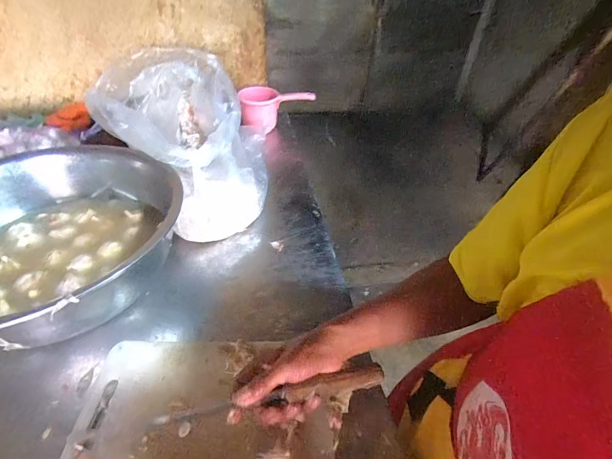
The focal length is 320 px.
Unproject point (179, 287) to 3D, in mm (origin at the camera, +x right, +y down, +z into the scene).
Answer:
(-246, 113, 612)

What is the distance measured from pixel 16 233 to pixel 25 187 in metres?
0.094

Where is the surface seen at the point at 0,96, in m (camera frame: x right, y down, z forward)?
(-0.953, -0.416, 0.984)

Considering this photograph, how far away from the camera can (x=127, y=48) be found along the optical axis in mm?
1003

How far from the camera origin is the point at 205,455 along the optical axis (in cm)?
39.6

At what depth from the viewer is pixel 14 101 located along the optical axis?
1002mm

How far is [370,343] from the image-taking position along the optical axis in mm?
396

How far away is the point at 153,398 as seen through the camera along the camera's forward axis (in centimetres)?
45.0

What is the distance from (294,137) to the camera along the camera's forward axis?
122.9 centimetres

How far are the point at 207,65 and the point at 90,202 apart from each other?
1.501 ft

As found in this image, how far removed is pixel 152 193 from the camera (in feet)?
2.226

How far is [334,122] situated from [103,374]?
1012 mm

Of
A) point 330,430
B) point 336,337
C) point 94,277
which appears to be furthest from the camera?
point 94,277

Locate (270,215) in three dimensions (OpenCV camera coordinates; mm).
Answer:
(-88, -34, 778)

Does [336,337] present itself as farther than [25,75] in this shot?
No

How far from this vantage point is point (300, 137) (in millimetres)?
1239

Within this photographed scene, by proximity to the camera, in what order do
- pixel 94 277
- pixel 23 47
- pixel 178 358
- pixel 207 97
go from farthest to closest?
pixel 23 47 > pixel 207 97 > pixel 94 277 > pixel 178 358

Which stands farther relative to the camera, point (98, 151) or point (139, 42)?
point (139, 42)

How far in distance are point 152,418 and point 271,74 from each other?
2.241m

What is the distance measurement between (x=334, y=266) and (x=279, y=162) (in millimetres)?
431

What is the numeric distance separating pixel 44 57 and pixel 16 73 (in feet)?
0.332

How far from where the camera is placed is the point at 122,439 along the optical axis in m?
0.410

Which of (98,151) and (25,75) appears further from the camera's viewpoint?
(25,75)
